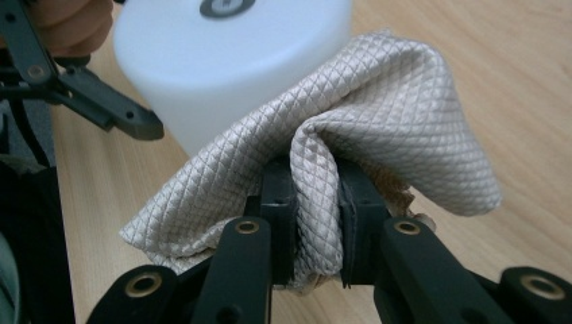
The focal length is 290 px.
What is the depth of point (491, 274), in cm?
14.9
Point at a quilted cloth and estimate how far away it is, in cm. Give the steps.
Location: (373, 112)
Edge pixels: (264, 105), (337, 273)
Apparent span = sqrt((337 - 264)^2 + (273 - 105)^2) = 183 px
True span: about 5.0 cm
Distance = focal length * true span / apparent span = 290 * 5.0 / 183 = 7.9 cm
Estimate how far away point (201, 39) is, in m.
0.092
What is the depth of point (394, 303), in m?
0.067
